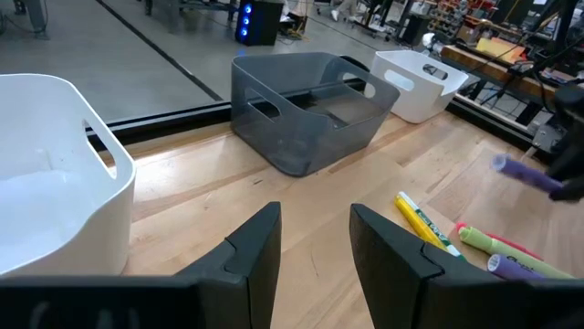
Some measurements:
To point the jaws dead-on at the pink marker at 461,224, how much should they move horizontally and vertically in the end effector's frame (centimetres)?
right 17.8, down 11.8
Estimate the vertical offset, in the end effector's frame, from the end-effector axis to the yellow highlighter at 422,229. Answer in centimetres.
down 10.8
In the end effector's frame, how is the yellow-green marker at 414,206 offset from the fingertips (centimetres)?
right 12.1, down 9.6, forward 19.2
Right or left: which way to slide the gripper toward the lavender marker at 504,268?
right
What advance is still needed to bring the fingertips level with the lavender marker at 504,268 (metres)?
0.129
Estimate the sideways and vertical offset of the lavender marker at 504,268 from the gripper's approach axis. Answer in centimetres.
right 18.6, down 12.7
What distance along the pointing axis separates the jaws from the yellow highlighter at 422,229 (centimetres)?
16.5
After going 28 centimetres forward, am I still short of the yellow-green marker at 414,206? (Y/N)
N.
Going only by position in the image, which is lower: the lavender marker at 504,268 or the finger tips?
The lavender marker at 504,268.
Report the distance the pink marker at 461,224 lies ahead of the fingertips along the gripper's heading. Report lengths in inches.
7.6
